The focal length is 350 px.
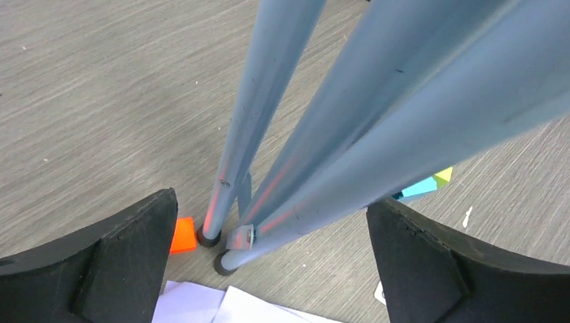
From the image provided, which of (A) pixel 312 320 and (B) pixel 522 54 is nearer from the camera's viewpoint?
(B) pixel 522 54

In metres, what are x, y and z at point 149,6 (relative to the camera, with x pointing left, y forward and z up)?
(0.153, 0.386, 0.173)

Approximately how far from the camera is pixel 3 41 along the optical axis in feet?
1.084

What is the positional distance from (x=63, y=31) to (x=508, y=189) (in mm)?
509

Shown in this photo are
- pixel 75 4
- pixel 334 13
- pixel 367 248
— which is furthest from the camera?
pixel 334 13

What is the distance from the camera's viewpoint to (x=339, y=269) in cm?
32.0

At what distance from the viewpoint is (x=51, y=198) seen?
11.28 inches

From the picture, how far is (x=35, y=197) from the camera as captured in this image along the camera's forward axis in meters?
0.284

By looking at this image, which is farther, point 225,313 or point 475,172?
point 475,172

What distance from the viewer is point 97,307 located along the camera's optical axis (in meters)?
0.086

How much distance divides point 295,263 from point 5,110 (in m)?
0.294

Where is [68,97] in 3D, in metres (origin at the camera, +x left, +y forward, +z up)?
(0.204, 0.324, 0.061)

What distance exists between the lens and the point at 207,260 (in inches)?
11.68

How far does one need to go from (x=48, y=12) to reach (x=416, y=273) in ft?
1.390

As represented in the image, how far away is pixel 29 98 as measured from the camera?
315 millimetres

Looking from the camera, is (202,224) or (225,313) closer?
(225,313)

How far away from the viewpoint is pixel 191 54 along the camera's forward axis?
374 millimetres

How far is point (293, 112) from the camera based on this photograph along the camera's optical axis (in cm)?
37.5

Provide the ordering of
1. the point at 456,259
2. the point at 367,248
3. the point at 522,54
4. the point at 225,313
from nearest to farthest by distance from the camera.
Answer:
the point at 522,54, the point at 456,259, the point at 225,313, the point at 367,248

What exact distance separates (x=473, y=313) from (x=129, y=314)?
9.2 cm

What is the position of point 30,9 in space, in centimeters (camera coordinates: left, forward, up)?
(26.3, 35.1, 15.7)

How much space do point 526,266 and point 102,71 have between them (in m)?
0.373

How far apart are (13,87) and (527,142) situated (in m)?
0.565
